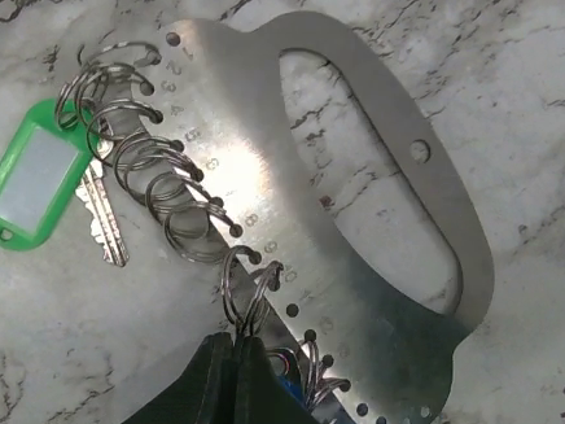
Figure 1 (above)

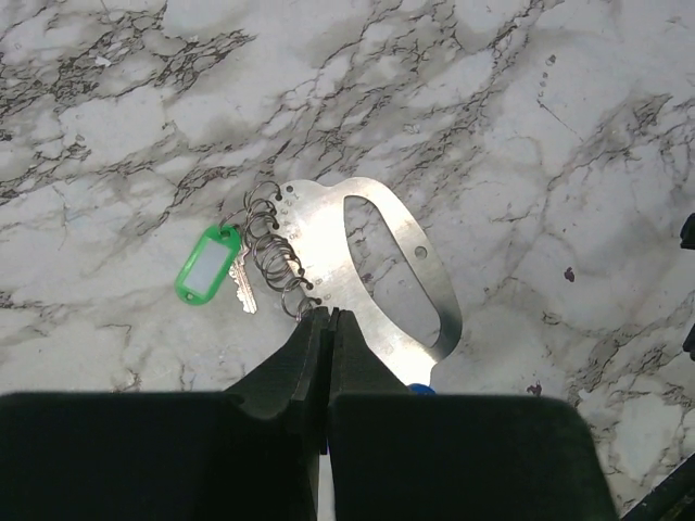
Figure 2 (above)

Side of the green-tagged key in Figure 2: left.
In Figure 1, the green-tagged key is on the left.
